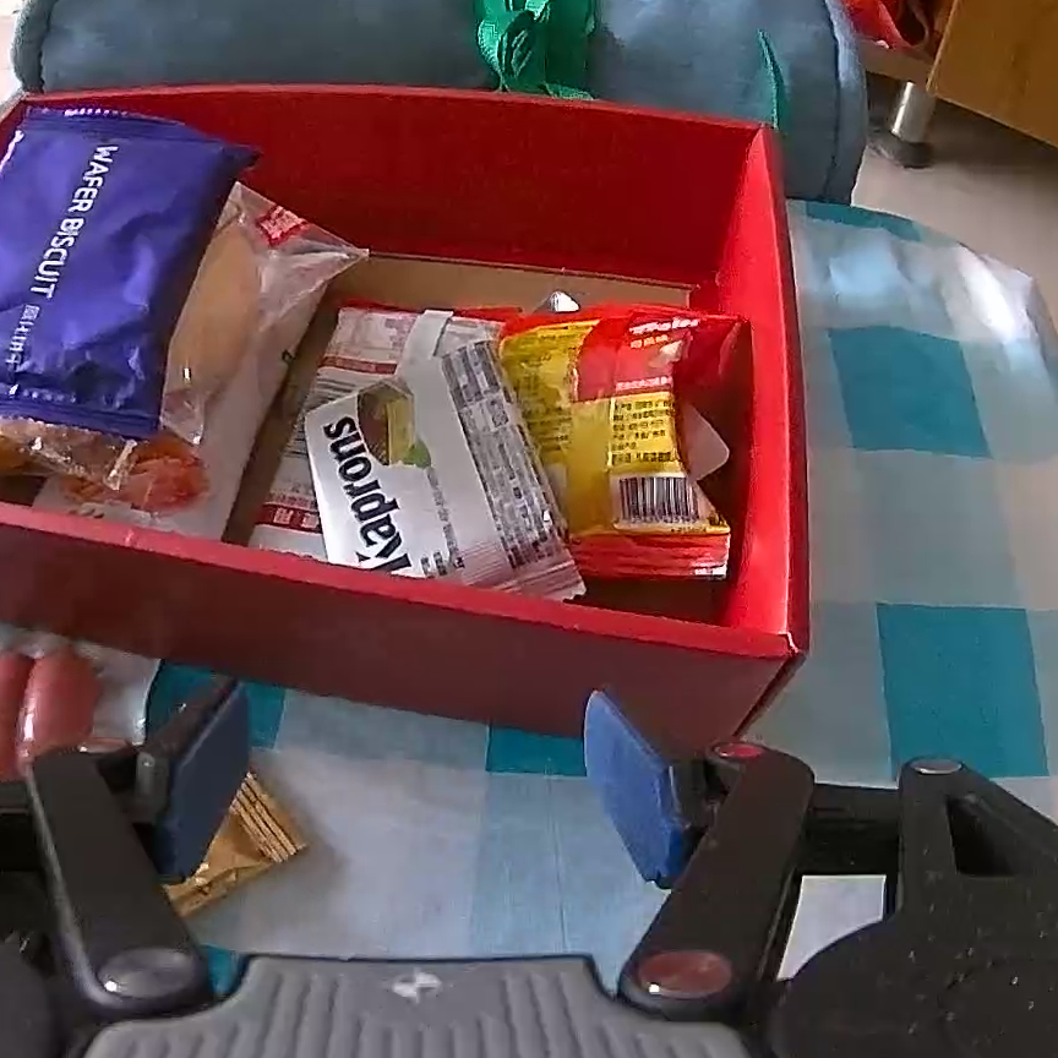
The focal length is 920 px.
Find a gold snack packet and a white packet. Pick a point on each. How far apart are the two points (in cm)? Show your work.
Gold snack packet: pixel (260, 836), depth ≈ 21.4 cm
White packet: pixel (430, 483), depth ≈ 23.0 cm
Offset in the image plane ≈ 9.8 cm
Depth offset = 23.0 - 21.4 = 1.6 cm
Distance = √(offset in the image plane² + depth offset²) = √(9.8² + 1.6²) = 9.9 cm
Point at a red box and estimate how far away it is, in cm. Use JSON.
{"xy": [478, 179], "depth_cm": 30.1}
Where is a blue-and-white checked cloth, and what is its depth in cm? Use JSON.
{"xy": [981, 632], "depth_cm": 23.2}
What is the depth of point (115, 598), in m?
0.215
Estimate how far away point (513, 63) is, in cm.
31.9
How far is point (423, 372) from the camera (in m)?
0.246
